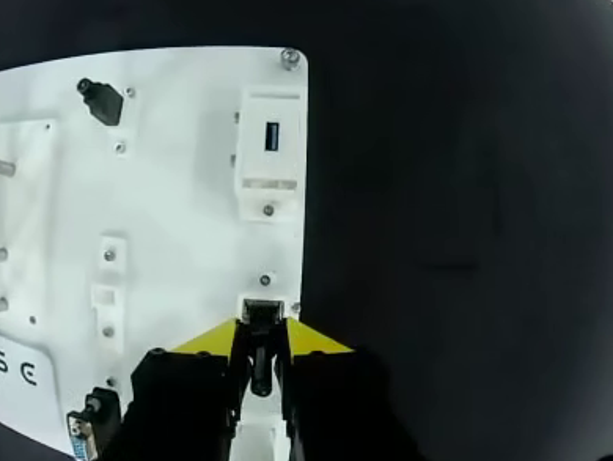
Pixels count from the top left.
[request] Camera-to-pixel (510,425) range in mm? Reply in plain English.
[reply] Estimated at 168 millimetres.
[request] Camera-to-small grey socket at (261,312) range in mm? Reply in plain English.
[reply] Estimated at 128 millimetres.
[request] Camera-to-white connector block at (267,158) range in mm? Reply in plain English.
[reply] Estimated at 132 millimetres.
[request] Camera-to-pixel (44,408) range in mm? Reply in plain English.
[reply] Estimated at 134 millimetres.
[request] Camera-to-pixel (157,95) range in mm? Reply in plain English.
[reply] Estimated at 149 millimetres.
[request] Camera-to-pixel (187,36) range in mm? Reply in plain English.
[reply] Estimated at 157 millimetres.
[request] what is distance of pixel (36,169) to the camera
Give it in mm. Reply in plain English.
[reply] I'd estimate 137 millimetres.
